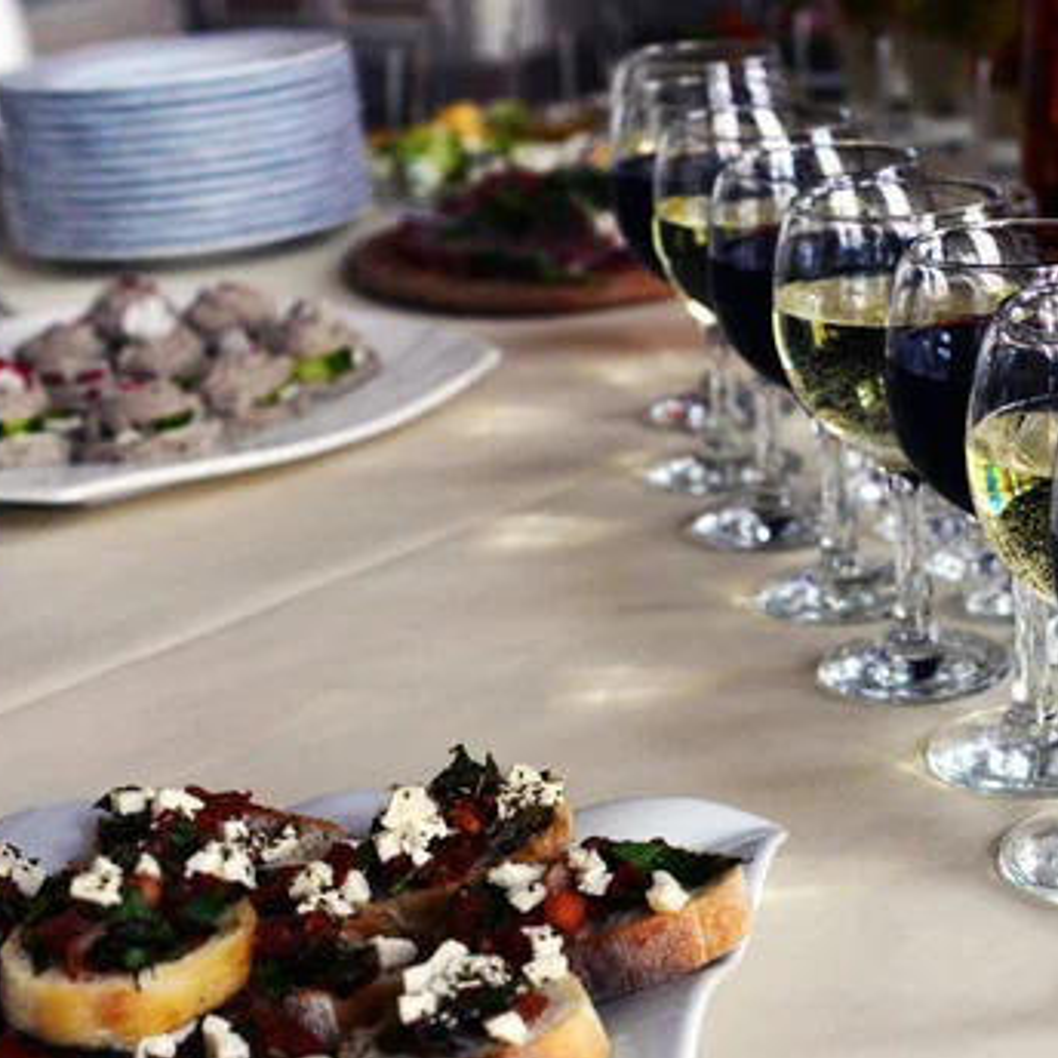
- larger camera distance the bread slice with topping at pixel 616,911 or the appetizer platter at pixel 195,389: appetizer platter
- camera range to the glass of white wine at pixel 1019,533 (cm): 89
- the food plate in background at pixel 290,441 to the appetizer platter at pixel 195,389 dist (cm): 6
